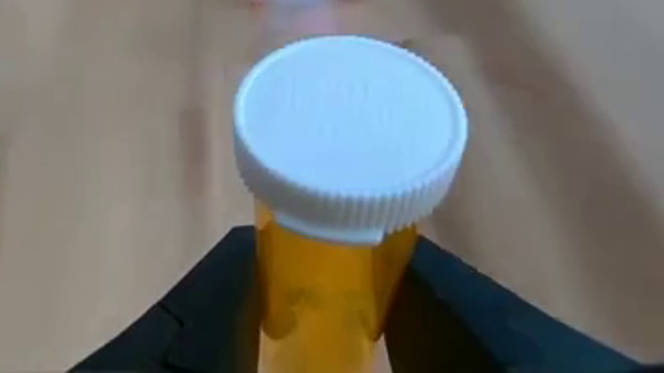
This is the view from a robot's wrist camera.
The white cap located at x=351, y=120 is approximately 2.6 centimetres in width.
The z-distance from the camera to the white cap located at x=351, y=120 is 7.0 centimetres.
